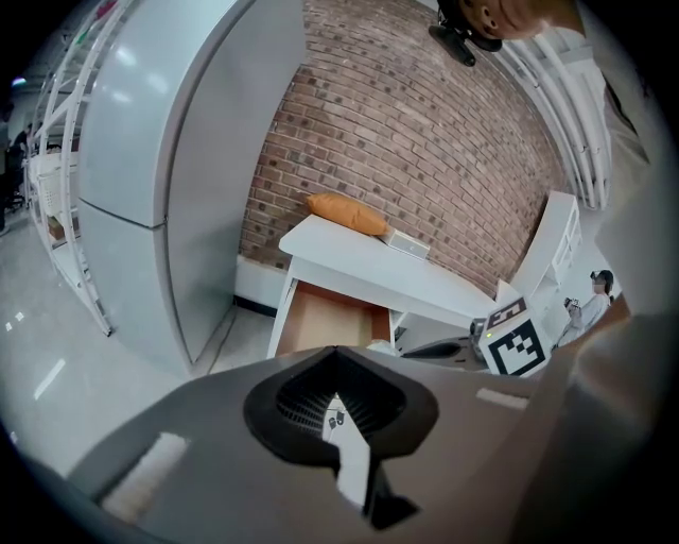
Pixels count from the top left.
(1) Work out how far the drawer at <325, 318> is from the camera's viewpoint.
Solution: 480 mm
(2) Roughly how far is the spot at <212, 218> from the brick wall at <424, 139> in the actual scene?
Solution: 1067 mm
